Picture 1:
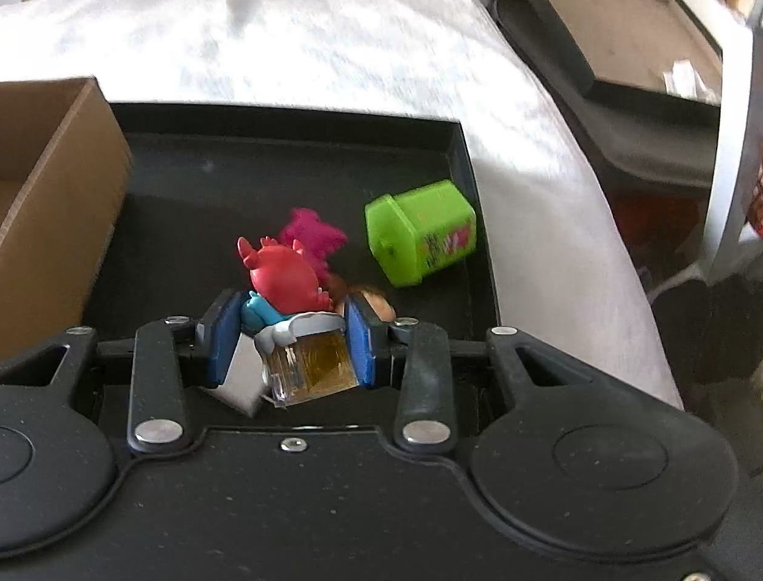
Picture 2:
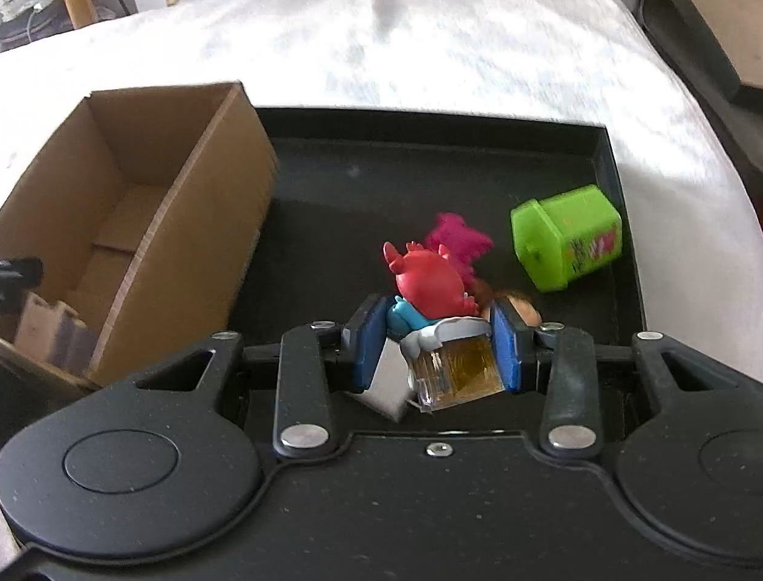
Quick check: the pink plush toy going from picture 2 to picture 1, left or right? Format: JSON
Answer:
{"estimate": "left"}
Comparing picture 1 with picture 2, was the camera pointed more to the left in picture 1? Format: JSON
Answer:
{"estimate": "no"}
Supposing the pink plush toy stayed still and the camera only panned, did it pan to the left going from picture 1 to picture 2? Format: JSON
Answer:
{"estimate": "yes"}
